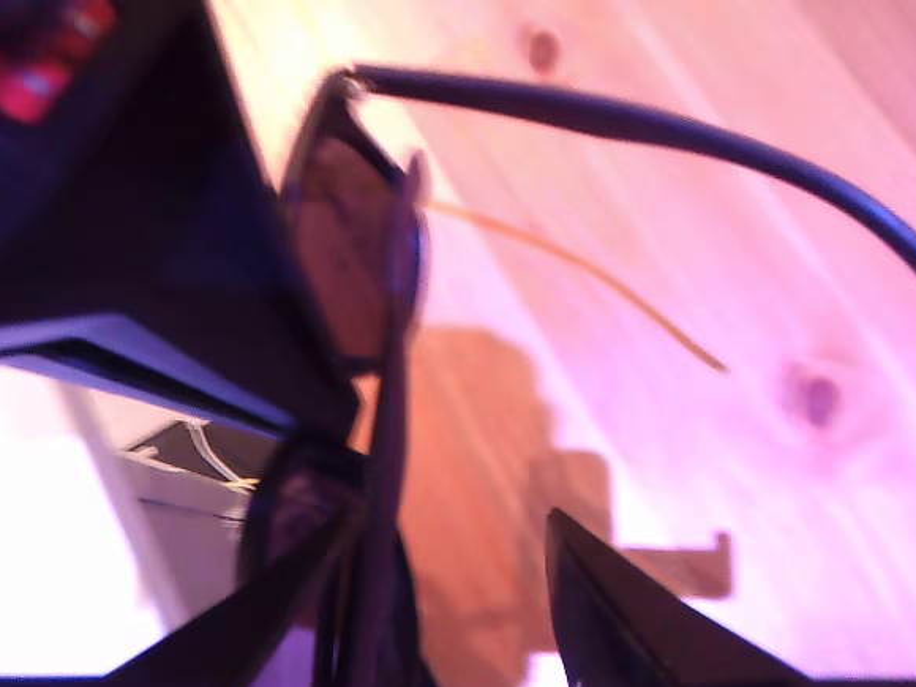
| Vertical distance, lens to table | 9 inches. |
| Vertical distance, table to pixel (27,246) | 7 inches. |
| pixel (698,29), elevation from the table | 0 inches. |
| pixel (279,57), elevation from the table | 0 inches. |
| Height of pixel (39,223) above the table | 7 inches. |
